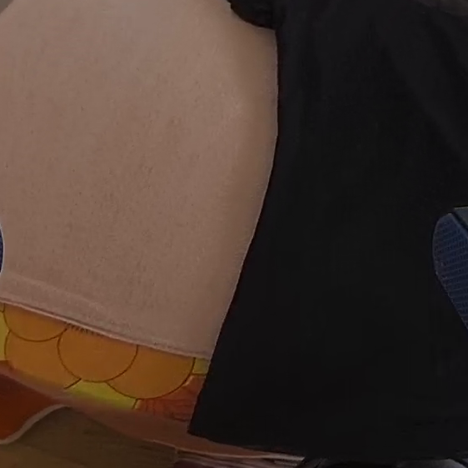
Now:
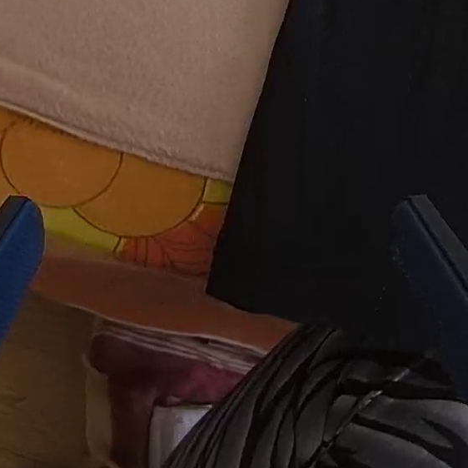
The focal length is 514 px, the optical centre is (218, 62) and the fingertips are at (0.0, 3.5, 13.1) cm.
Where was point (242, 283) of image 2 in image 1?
[213, 425]
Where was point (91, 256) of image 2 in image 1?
[121, 410]
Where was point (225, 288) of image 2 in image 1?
[203, 429]
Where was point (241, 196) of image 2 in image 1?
[216, 366]
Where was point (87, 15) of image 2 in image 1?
[110, 247]
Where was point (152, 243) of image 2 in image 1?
[158, 402]
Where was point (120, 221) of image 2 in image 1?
[137, 389]
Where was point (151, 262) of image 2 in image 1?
[158, 413]
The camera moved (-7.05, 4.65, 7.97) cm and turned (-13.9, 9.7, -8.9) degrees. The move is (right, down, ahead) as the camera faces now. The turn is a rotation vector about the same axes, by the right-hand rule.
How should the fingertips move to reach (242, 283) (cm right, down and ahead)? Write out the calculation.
Match in image 1: (213, 425)
Lens distortion: too large to triangulate
Estimated depth ≈ 15.5 cm
Right of the camera ≈ 0.8 cm
Down from the camera ≈ 7.1 cm
From the fingertips = (right, down, depth) - fingertips = (0.8, 7.1, 15.5) - (0.0, 3.5, 13.1) = (0.8, 3.6, 2.4) cm
Between the fingers? no
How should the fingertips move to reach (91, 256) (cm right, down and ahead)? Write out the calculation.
Match in image 1: (121, 410)
Lens distortion: too large to triangulate
Estimated depth ≈ 16.1 cm
Right of the camera ≈ -4.3 cm
Down from the camera ≈ 6.6 cm
From the fingertips = (right, down, depth) - fingertips = (-4.3, 6.6, 16.1) - (0.0, 3.5, 13.1) = (-4.3, 3.1, 3.0) cm
Between the fingers? no
